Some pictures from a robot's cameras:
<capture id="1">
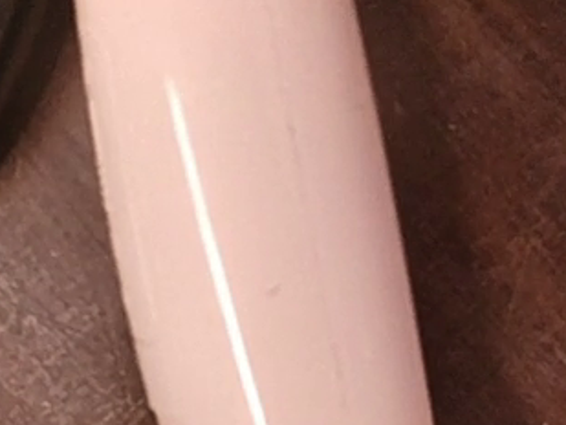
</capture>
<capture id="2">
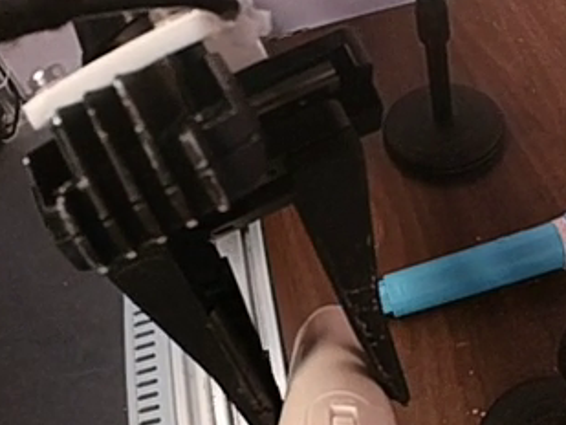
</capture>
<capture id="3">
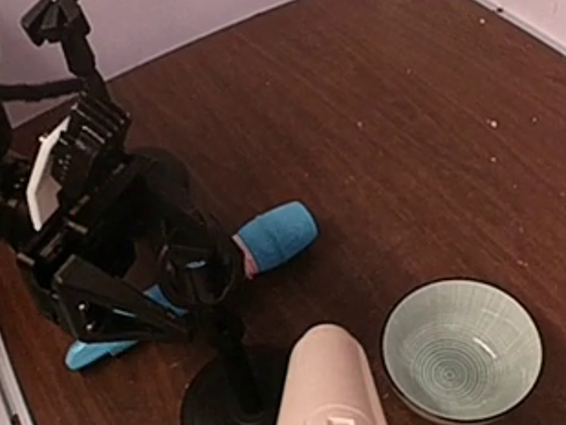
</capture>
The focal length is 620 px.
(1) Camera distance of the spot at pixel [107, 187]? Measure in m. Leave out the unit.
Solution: 0.346
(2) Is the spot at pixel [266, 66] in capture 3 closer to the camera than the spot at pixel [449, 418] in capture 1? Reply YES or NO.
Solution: NO
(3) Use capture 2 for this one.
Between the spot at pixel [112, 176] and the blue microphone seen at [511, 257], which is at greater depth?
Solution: blue microphone seen at [511, 257]
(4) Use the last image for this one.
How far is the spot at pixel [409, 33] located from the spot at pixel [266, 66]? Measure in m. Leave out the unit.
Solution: 0.186
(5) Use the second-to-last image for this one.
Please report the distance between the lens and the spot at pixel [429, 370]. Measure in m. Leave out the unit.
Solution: 0.412
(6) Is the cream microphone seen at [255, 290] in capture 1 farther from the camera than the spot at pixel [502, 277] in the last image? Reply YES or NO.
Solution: NO
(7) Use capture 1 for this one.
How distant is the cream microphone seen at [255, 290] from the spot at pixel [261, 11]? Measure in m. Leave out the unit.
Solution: 0.029
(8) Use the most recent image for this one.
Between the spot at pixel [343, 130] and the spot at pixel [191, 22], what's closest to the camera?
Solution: spot at pixel [343, 130]
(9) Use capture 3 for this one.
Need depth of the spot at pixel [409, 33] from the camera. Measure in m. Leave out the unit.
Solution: 0.756
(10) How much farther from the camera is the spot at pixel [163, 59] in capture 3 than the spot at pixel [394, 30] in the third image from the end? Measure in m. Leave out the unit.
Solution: 0.681
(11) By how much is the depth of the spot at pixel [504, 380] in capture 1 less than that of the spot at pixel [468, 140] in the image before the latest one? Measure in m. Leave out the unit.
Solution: 0.411
